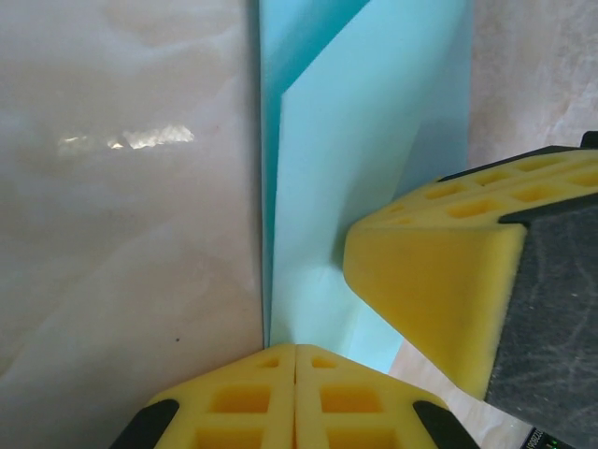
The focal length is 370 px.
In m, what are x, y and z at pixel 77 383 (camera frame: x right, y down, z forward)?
(-0.036, 0.026, 0.061)

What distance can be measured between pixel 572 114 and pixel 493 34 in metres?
0.136

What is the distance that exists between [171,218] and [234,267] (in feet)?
0.059

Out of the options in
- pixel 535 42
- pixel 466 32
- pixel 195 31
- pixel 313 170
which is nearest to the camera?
pixel 195 31

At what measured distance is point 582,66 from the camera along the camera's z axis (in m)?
0.223

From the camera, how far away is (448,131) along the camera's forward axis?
126 millimetres

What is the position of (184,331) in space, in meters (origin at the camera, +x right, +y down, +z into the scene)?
(-0.022, 0.021, 0.073)

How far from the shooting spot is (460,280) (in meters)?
0.064

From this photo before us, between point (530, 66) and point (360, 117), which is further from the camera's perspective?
point (530, 66)

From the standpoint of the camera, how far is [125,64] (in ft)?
0.185

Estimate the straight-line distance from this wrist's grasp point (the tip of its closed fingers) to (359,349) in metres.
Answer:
0.027

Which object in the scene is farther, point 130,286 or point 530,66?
point 530,66

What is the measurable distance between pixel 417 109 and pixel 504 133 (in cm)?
7.7

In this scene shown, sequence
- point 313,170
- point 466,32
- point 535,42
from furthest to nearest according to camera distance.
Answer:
1. point 535,42
2. point 466,32
3. point 313,170

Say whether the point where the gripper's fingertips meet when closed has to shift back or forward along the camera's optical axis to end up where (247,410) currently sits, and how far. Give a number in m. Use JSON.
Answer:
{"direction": "back", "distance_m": 0.022}

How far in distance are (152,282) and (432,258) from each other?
0.052m

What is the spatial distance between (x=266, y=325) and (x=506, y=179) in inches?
2.65

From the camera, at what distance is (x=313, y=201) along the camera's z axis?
8.7 centimetres

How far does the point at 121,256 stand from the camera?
62 mm

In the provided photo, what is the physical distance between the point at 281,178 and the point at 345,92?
27 mm

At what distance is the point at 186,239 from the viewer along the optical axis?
6.9cm

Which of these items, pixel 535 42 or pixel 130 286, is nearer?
pixel 130 286

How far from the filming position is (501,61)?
0.478ft

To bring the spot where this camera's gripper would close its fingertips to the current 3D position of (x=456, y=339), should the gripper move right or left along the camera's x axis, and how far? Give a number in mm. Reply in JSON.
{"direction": "right", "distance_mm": 28}

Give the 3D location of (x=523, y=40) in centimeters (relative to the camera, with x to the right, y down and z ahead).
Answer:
(9.9, -8.0, 15.6)

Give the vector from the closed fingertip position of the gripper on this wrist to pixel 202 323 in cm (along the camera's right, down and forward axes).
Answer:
(-1.9, -1.5, -1.9)

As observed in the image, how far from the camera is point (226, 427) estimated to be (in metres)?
0.058
